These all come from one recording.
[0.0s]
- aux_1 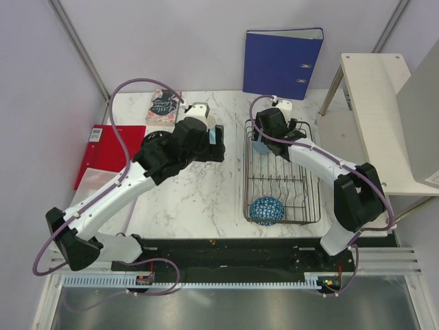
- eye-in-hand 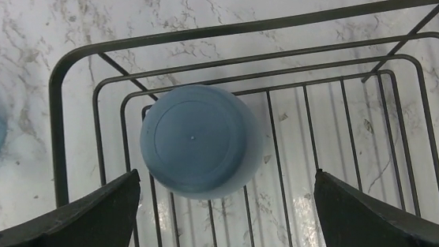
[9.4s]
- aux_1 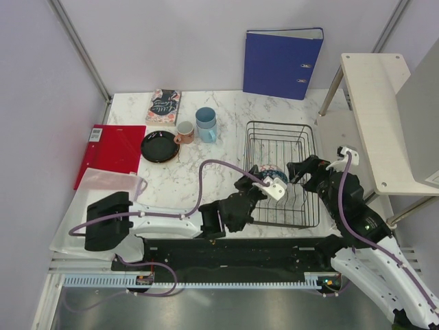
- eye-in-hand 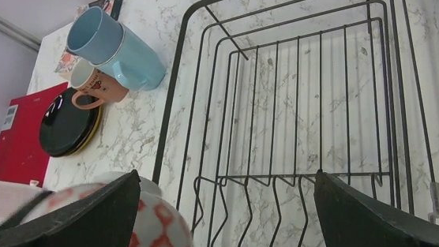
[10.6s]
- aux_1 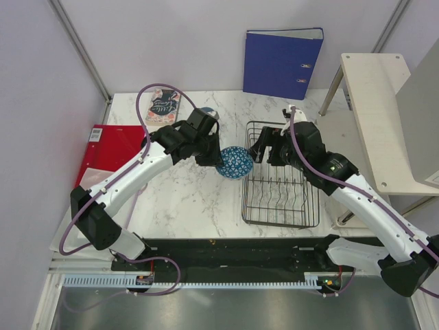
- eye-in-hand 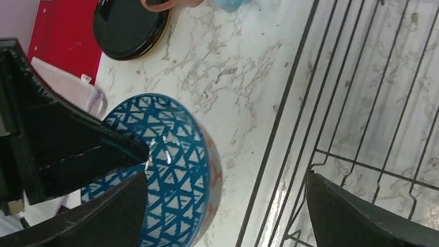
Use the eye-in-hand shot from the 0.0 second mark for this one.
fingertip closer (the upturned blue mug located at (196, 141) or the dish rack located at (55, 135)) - the upturned blue mug
